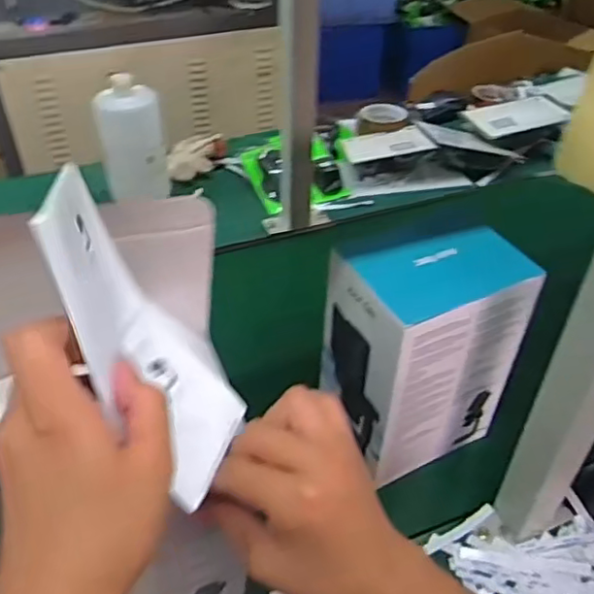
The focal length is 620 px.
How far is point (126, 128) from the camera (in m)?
0.914
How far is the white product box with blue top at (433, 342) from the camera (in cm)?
60.4
